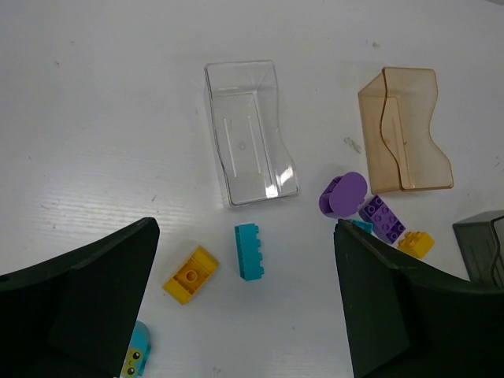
Q: Estimate the left/right move needed to align the gripper with the yellow plastic brick located at (191, 276).
A: right by 62 millimetres
B: left by 62 millimetres
A: B
Q: 100 millimetres forward along the gripper axis — would that still leave it short of the yellow plastic brick located at (191, 276)?
A: Yes
B: No
A: B
Q: If the hand keeps moving straight where it points, how far until the fingertips are level with the long teal plastic brick located at (246, 232)?
A: 67 millimetres
B: 106 millimetres
C: 42 millimetres
A: B
